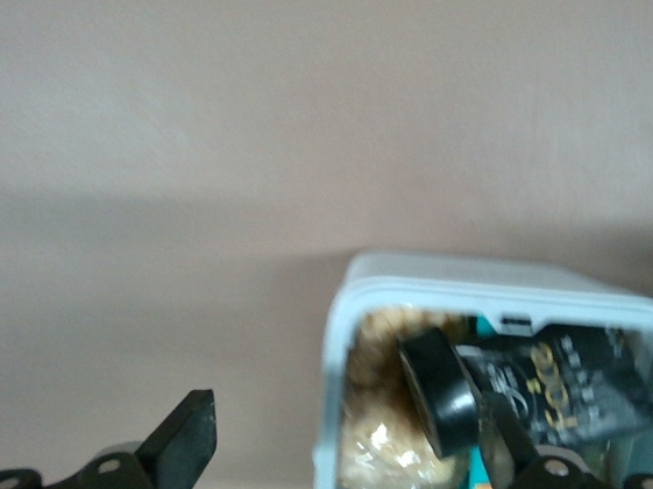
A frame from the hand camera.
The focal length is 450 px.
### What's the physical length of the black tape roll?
Roughly 4.9 cm at its longest.

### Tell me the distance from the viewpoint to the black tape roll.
Roughly 18.9 cm.

